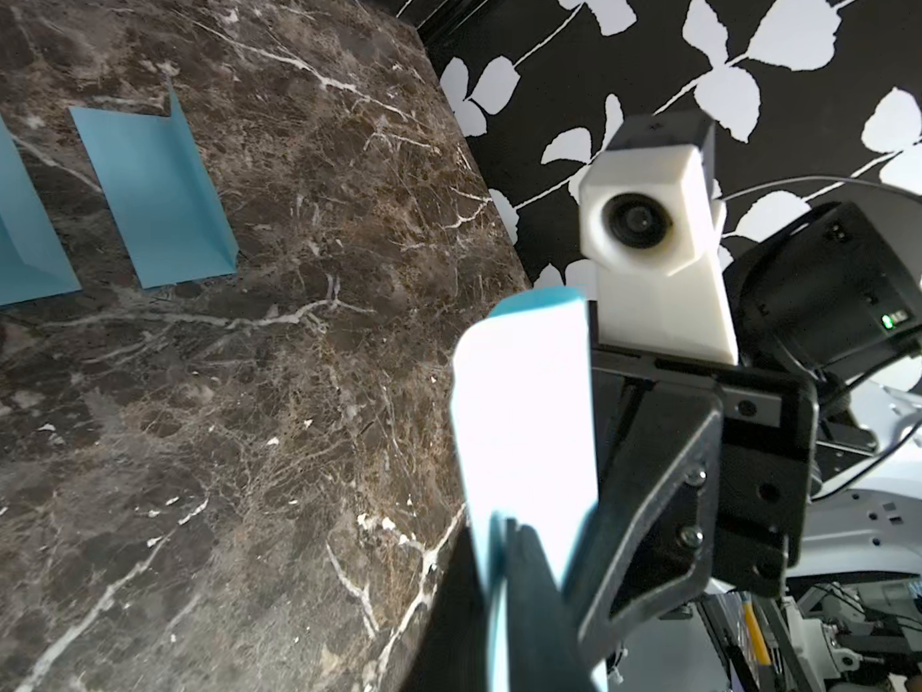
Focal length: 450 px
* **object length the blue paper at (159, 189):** 12 centimetres
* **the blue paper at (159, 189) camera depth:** 31 centimetres
